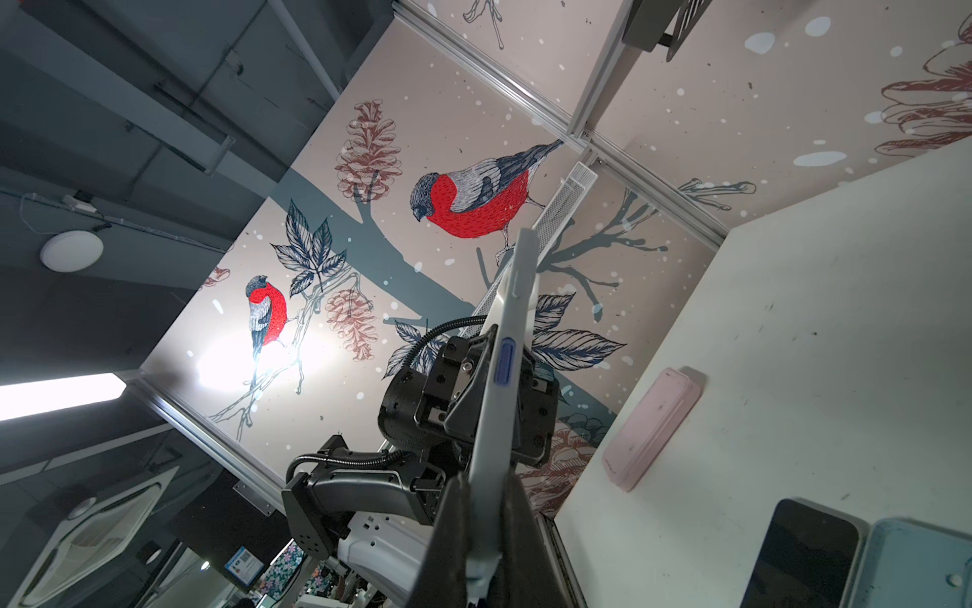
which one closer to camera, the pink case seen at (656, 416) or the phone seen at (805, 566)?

Should be the phone.

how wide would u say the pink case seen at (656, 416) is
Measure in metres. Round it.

roughly 0.07m

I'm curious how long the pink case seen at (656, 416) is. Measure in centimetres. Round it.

Roughly 20cm at its longest.

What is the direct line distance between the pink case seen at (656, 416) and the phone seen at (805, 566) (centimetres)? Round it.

Around 27cm.

